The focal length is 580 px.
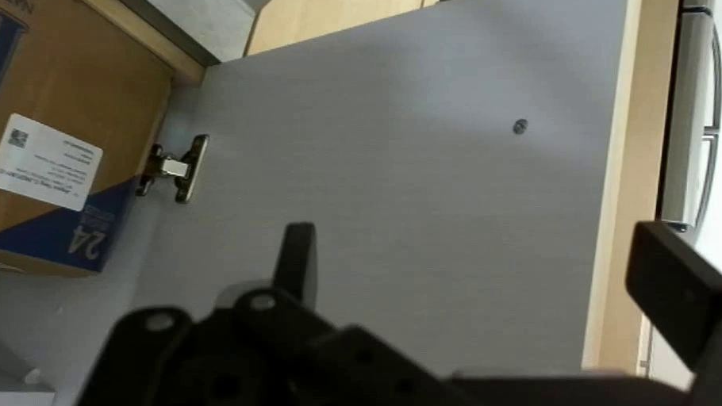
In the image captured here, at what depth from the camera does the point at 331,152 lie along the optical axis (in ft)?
1.23

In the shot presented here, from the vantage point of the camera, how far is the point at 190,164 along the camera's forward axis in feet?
1.57

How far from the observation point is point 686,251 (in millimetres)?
138

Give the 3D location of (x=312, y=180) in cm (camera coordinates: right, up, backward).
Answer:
(-3.1, 1.5, -38.0)

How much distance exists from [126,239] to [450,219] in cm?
29.4

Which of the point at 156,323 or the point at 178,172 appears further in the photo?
the point at 178,172

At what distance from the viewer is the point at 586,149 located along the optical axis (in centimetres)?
25.8

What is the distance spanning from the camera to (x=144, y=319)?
0.11 meters

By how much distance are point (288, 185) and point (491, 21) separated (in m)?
0.17

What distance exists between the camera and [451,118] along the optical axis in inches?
12.46

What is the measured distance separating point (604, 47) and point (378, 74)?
144 mm

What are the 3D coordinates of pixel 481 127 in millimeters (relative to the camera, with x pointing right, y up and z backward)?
(63, 39, -300)

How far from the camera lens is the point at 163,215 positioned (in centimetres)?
47.5

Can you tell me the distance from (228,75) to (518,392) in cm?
44.1

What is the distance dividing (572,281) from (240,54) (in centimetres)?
39.4

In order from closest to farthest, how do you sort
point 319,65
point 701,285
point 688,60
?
point 701,285 → point 319,65 → point 688,60

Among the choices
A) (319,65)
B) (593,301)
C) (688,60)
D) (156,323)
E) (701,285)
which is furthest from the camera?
(688,60)

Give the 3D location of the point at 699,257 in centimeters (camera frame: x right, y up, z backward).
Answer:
(7.9, -1.3, -13.5)

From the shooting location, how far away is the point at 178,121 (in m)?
0.49

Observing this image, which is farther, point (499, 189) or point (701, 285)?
point (499, 189)

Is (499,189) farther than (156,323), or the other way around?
(499,189)

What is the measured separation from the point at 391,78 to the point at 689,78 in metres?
1.51

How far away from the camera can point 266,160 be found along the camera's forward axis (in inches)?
16.56
